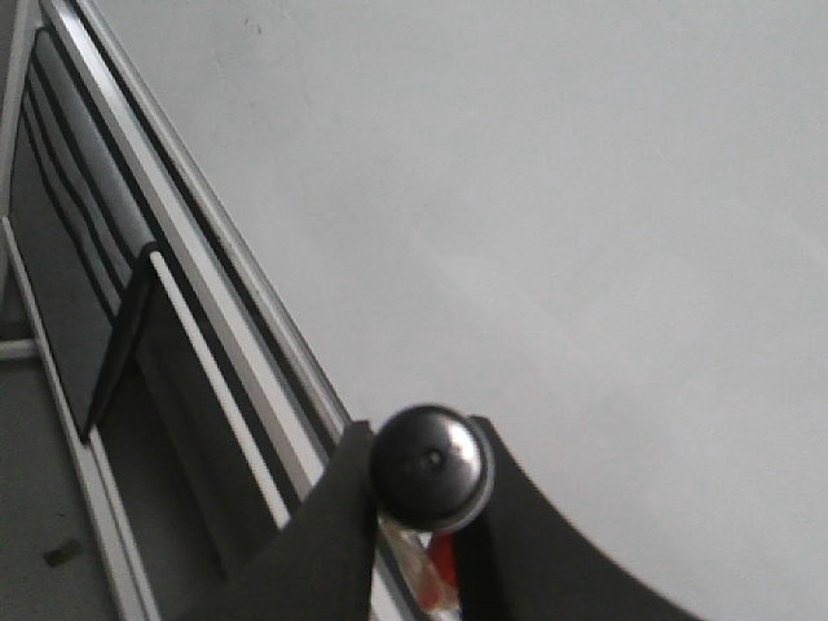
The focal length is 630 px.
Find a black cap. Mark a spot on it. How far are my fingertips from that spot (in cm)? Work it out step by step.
Where the fingertips would meet: at (422, 468), depth: about 11.7 cm
Black cap: at (432, 465), depth: about 8.0 cm
Forward = object depth - fingertip depth = 8.0 - 11.7 = -3.7 cm
Right of the fingertips: about 0.1 cm
Down from the fingertips: about -1.1 cm
Distance = sqrt(forward^2 + right^2 + down^2) = sqrt((-3.7)^2 + 0.1^2 + (-1.1)^2) = 3.9 cm
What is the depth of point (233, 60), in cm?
42.9
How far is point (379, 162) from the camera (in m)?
0.329
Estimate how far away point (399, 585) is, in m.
0.355
